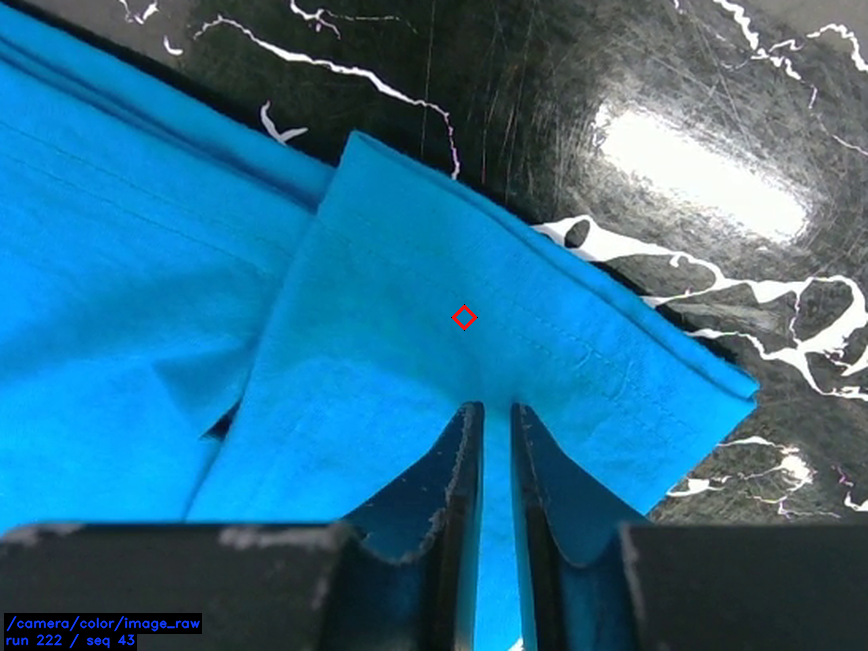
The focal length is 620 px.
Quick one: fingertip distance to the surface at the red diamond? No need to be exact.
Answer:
1 inch
